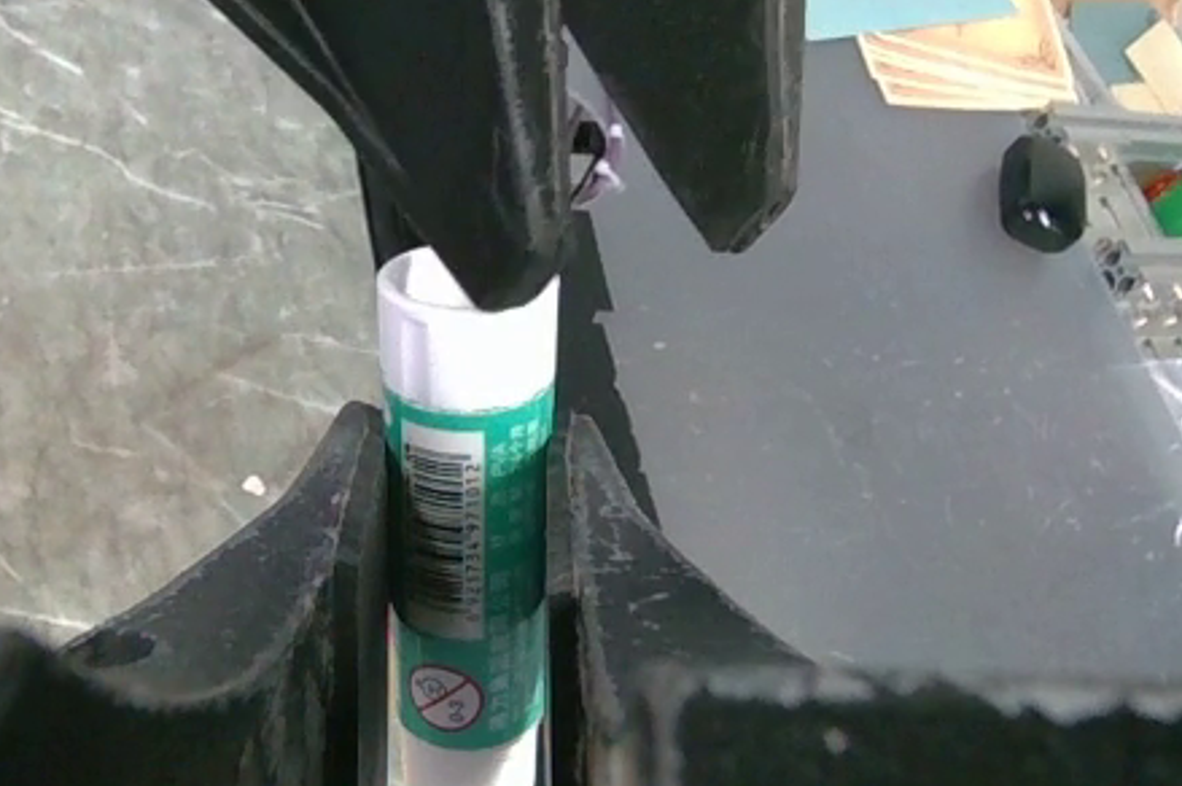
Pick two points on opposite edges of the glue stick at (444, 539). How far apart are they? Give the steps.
True size ≈ 1.3 cm
Edge pixels: (391, 539), (542, 539)
Size in the image = 542 − 391 = 151 px
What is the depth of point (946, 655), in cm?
59.2
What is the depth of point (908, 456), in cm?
65.3
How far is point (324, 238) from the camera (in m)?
0.60
